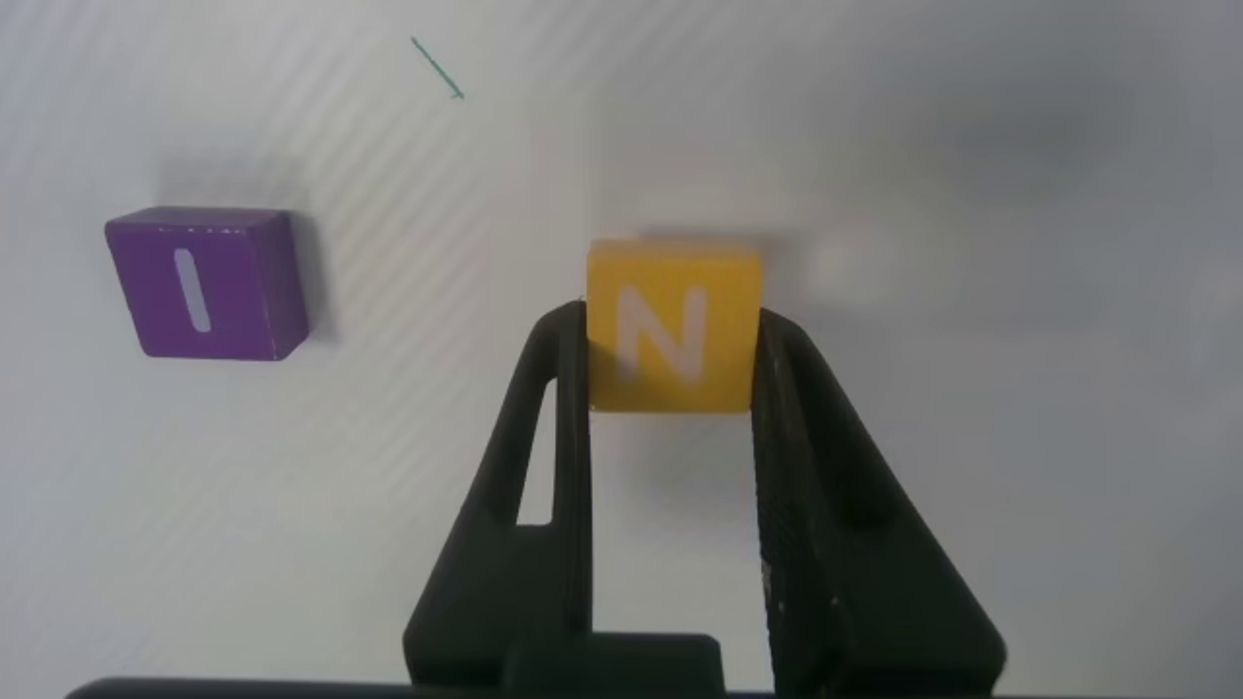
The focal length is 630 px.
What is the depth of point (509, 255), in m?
0.135
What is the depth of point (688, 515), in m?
0.163
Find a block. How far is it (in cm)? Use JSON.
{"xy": [204, 261], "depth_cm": 12.0}
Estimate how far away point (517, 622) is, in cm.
6.6
